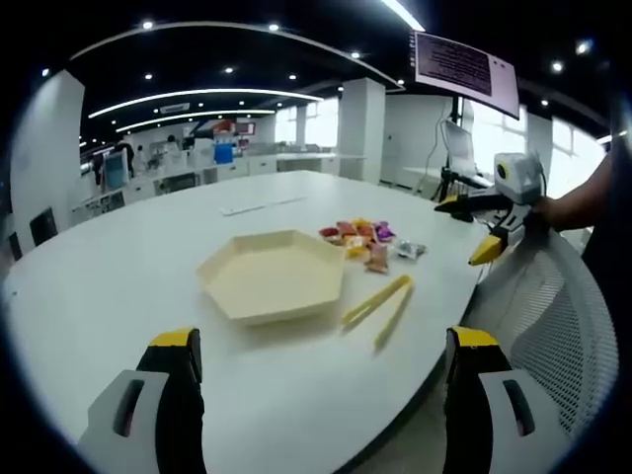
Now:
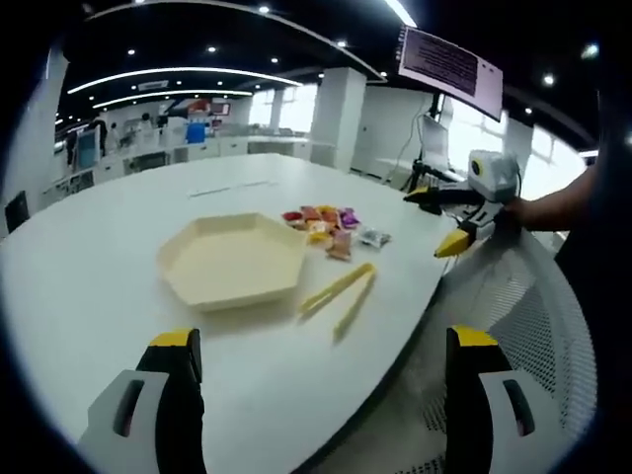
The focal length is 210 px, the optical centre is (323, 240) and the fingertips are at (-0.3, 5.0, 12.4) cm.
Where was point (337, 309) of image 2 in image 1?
[377, 321]
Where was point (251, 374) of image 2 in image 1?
[293, 385]
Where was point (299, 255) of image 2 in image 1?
[338, 269]
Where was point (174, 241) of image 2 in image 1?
[213, 260]
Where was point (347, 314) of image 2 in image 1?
[386, 326]
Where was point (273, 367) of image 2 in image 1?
[315, 378]
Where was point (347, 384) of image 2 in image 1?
[385, 394]
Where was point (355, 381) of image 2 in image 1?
[392, 391]
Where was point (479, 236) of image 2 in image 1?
[511, 241]
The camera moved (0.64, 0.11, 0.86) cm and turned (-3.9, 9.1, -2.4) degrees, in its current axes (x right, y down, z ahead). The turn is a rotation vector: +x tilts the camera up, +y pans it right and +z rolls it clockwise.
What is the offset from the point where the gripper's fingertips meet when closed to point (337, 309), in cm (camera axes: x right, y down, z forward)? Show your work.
In image 1: (377, 321)
Lens distortion: small
Corrected for the turn = (377, 321) rotated by (3.9, -9.1, 2.4) degrees = (339, 304)
Disparity in y = 304 - 309 = -5 px, too small to triangulate
Depth ≈ 23.8 cm
Right of the camera ≈ 1.7 cm
Down from the camera ≈ 8.2 cm
From the fingertips = (right, down, depth) - fingertips = (1.7, 8.2, 23.8) - (-0.3, 5.0, 12.4) = (2.0, 3.2, 11.4) cm
Is that point where the fingertips would close? no
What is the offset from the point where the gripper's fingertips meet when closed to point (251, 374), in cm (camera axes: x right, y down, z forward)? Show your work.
In image 1: (293, 385)
Lens distortion: too large to triangulate
Depth ≈ 14.9 cm
Right of the camera ≈ -6.3 cm
Down from the camera ≈ 11.8 cm
From the fingertips = (right, down, depth) - fingertips = (-6.3, 11.8, 14.9) - (-0.3, 5.0, 12.4) = (-6.0, 6.8, 2.5) cm
Is that point where the fingertips would close? no
